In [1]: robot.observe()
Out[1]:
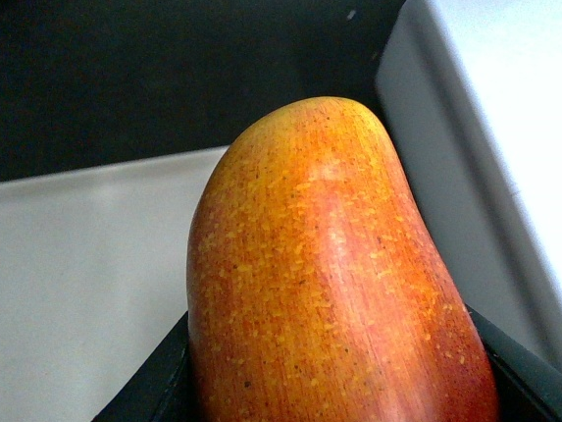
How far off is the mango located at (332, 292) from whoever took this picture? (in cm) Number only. 6
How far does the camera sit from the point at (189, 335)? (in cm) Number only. 8
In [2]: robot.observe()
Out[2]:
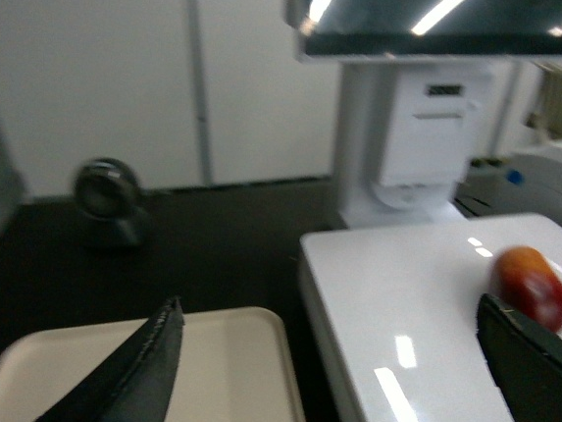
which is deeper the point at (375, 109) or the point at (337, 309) point at (375, 109)
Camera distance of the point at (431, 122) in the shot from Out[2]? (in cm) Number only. 48
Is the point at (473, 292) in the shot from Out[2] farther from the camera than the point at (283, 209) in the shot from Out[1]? yes
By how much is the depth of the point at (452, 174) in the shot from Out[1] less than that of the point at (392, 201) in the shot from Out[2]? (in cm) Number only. 39
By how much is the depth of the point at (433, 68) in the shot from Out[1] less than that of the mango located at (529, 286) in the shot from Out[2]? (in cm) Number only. 17
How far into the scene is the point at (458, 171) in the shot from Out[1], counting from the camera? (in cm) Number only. 16
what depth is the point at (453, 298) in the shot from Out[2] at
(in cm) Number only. 40
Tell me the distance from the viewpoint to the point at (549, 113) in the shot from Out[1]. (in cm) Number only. 15
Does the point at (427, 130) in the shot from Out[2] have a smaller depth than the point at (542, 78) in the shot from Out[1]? no
